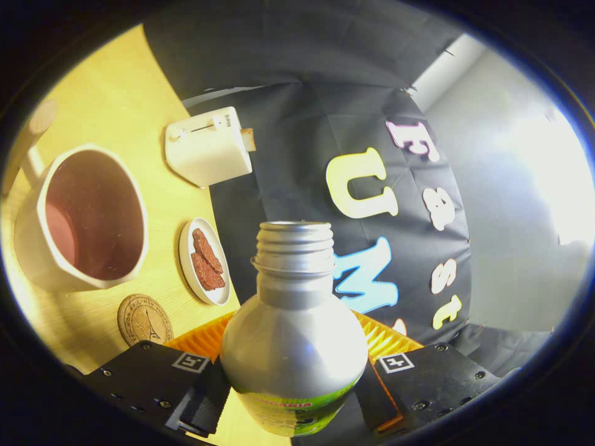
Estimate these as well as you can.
How much more depth does point (367, 305) have than the round cork coaster at (144, 319)? Give it in cm. Digits only. -> 58.1
Using depth, how far is the white toaster at (209, 148) from the silver metal bottle at (293, 334)? Give it in cm. Digits only. -> 37.0
Depth of the white toaster at (209, 148) from the viewer? Give it in cm. Digits only. -> 32.8
So is the silver metal bottle at (293, 334) further from the camera than 4.6 centimetres, would you say? -> yes
What's the camera depth reading for the small white plate at (205, 261)? Give it in cm. Digits only. -> 32.6
How far off is point (412, 295) from whoever took this picture? Give it in cm. Digits only. -> 75.9
Checking: how far is point (198, 233) from my camera right now? Give it in cm. Digits only. -> 35.6
How far off is point (165, 178) from whoever took this picture? Give it in cm. Digits only. -> 32.2
